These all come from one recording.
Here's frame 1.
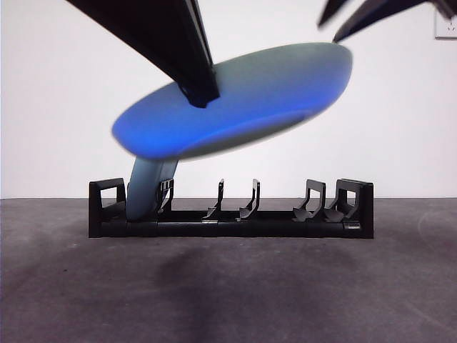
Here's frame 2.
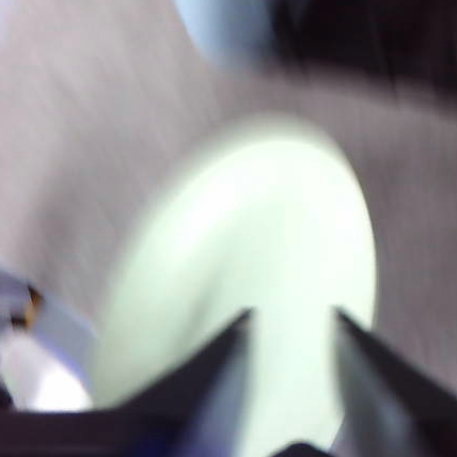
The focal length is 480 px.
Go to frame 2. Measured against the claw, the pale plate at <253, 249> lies left.
